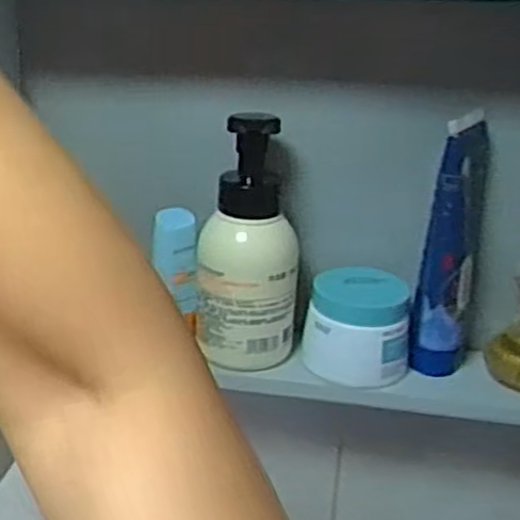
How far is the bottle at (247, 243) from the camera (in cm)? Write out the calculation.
Opposite edges: (248, 112), (247, 371)
Actual size: about 18.7 cm
Size in the image = sqrt((248 - 247)^2 + (371 - 112)^2) = 259 px
Focal length: about 790 px
Depth = focal length * actual size / size in the image = 790 * 18.7 / 259 = 57.0 cm
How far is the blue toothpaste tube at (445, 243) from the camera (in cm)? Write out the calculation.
Opposite edges: (465, 115), (433, 377)
Actual size: about 18.7 cm
Size in the image = sqrt((465 - 433)^2 + (377 - 115)^2) = 264 px
Depth = focal length * actual size / size in the image = 790 * 18.7 / 264 = 56.0 cm
